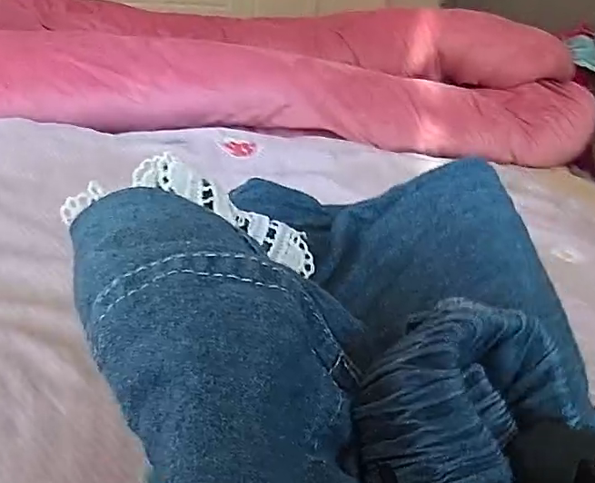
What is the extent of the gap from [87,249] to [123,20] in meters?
1.335

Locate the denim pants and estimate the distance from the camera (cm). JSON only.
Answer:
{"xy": [235, 424], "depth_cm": 9.2}

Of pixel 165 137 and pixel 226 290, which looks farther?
pixel 165 137

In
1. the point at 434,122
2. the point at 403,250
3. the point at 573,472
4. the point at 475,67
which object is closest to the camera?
the point at 573,472

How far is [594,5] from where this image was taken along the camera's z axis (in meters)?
1.483

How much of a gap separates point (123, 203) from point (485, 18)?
1.133 metres

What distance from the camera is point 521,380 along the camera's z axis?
12.7 centimetres

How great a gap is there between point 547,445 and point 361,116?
68.5 cm

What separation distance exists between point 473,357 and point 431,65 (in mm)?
1059

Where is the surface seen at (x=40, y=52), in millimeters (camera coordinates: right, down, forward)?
(-321, -256, 637)

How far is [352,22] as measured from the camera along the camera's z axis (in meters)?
1.140

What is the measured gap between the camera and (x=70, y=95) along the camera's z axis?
0.621 metres

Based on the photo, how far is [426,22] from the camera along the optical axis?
3.475 feet

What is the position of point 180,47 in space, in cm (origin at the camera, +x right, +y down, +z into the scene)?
(-14.8, -25.7, 69.0)

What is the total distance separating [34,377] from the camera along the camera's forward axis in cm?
27.4

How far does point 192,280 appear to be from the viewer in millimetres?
111

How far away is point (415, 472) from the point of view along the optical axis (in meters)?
0.105

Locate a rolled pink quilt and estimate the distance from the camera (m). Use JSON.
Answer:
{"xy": [153, 70], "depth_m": 0.658}

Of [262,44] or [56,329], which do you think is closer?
[56,329]

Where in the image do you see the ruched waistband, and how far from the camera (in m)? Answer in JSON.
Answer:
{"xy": [471, 424], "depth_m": 0.112}
